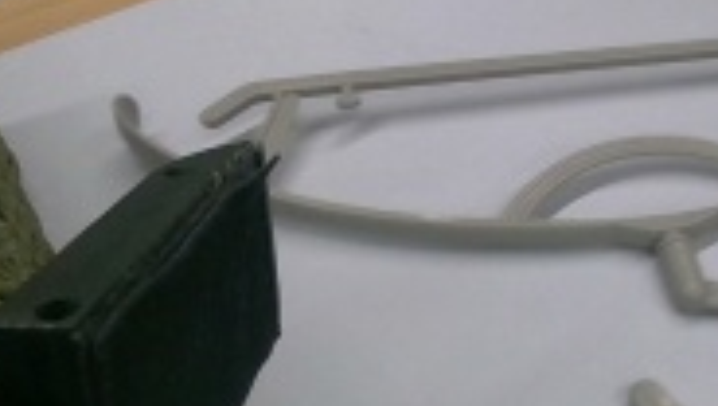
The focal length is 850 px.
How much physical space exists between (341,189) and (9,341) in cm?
27.7

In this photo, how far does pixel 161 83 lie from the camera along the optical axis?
40.6 cm

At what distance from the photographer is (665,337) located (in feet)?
0.899

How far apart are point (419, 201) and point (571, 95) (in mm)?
90

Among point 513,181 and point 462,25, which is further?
point 462,25

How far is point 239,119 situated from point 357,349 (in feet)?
0.441

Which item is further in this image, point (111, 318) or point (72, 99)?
point (72, 99)

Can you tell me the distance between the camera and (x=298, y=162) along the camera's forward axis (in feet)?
1.177

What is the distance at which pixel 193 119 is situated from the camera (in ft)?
1.266

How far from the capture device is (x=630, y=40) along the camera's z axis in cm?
39.0

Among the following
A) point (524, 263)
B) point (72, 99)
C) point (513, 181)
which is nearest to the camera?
point (524, 263)

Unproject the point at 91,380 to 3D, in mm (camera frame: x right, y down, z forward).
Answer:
(-19, 13, 69)

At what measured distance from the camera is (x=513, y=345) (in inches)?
11.08

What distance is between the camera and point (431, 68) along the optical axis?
371 mm

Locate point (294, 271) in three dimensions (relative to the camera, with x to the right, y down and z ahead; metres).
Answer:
(-0.022, 0.024, 0.318)

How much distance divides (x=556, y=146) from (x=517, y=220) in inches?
1.96

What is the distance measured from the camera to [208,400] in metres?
0.088
